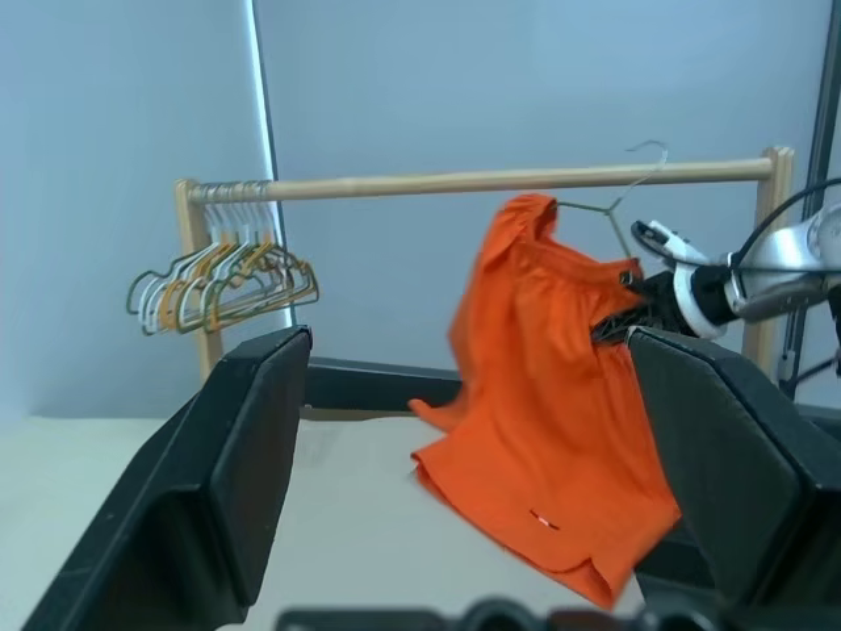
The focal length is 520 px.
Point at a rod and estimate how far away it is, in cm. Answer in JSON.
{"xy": [754, 170], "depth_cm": 53.4}
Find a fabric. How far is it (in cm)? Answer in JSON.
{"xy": [547, 460], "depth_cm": 55.8}
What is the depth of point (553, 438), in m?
0.577
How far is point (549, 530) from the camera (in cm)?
47.2
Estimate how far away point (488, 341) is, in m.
0.604
